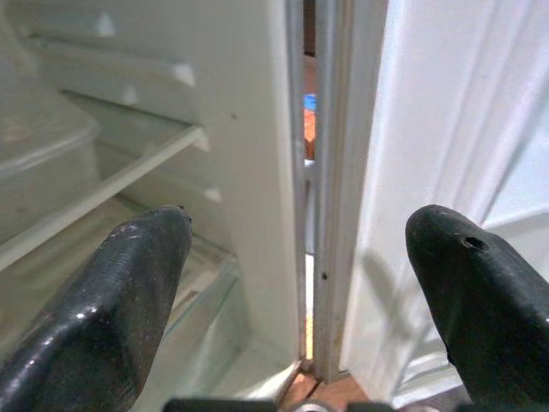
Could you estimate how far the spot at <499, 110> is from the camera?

Approximately 6.7in.

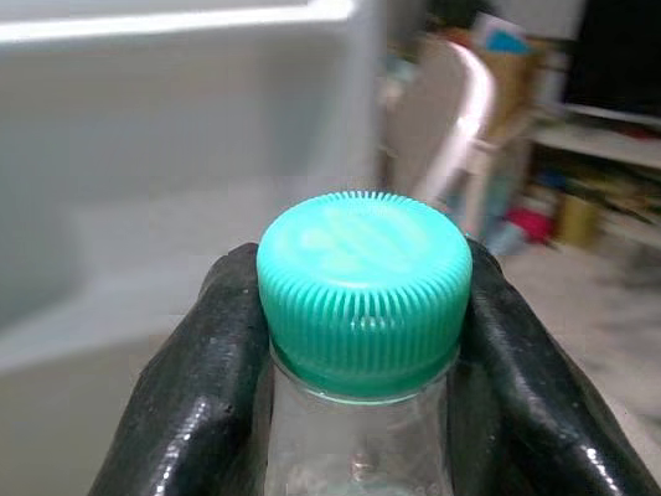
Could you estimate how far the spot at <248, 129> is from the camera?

Approximately 14.8in.

